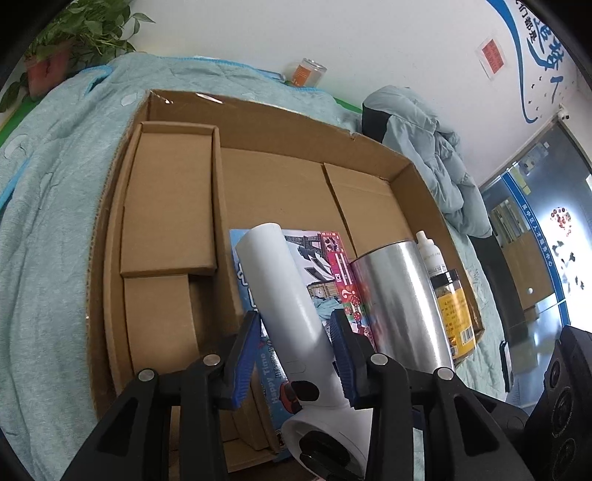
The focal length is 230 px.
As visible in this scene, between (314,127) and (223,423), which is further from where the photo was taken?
(314,127)

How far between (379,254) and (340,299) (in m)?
0.063

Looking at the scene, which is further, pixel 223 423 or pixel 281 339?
pixel 223 423

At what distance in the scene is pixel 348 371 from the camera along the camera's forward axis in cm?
7.7

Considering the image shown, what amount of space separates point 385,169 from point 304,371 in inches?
17.83

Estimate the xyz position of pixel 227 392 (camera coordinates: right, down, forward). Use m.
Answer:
(-0.023, 0.046, 0.064)

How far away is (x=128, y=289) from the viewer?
0.135 m

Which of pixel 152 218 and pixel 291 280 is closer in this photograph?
pixel 291 280

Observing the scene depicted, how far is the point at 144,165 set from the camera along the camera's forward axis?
15.9 centimetres

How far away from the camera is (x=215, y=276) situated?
0.173m

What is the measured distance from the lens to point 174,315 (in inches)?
5.82

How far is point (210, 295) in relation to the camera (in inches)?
7.22

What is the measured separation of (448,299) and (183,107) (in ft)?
1.393

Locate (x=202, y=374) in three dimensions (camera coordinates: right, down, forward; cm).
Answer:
(-3.2, 4.1, 6.7)

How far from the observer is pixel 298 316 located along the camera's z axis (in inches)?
4.49

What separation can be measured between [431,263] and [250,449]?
1.238ft

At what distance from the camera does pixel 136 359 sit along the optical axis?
11.9cm
